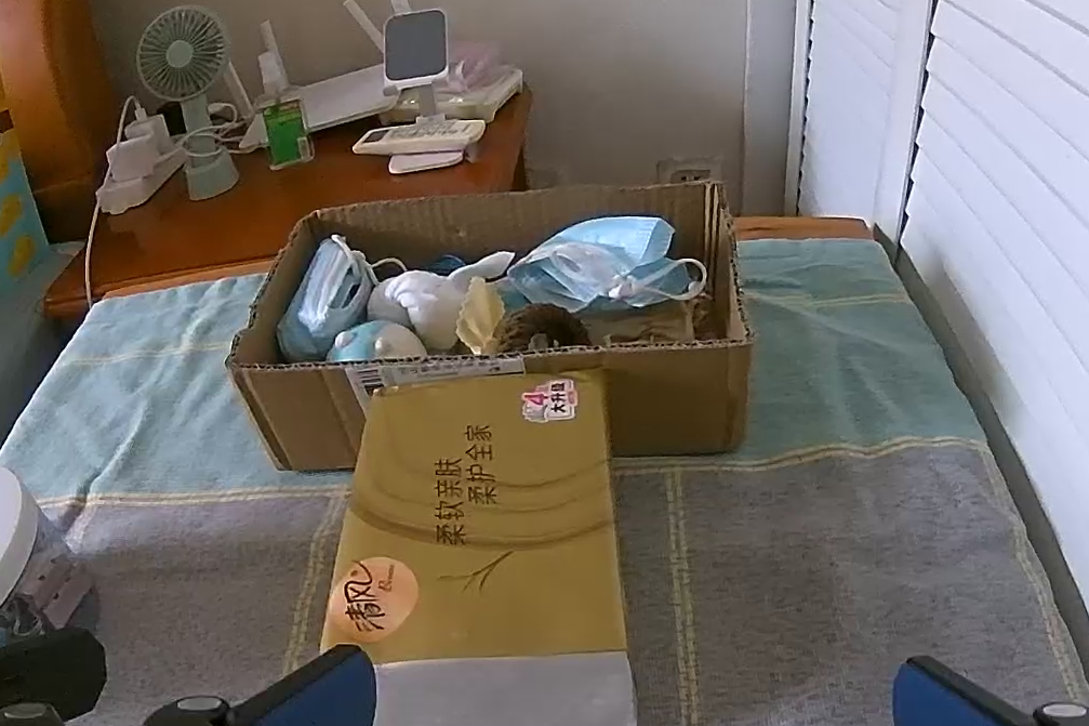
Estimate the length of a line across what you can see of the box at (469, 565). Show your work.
Real size ≈ 9.2 cm
Opposite edges: (332, 579), (616, 552)
Size in the image = √((616 - 332)² + (579 - 552)²) = 285 px
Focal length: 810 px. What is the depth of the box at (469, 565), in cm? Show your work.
Distance = focal length × real size / size in the image = 810 × 9.2 / 285 = 26.1 cm
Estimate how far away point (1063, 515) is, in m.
0.324
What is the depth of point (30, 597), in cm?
27.9
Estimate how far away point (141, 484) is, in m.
0.367
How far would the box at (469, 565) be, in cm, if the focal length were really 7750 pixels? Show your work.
Distance = focal length × real size / size in the image = 7750 × 9.2 / 285 = 250.2 cm
